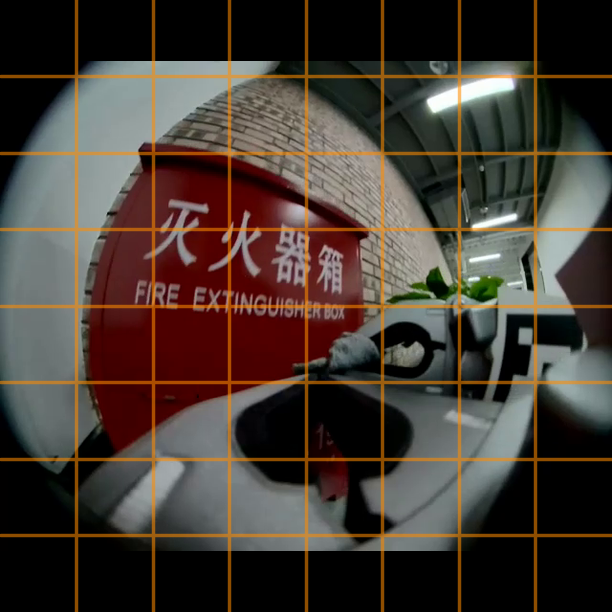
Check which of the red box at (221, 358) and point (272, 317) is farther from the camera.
Point (272, 317)
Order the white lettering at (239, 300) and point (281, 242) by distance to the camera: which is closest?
The white lettering at (239, 300)
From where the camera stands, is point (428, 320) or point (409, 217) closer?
Point (428, 320)
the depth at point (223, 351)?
Roughly 11.3 cm
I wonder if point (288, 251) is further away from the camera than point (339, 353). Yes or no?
Yes
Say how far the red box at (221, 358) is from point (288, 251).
Roughly 12.8 cm
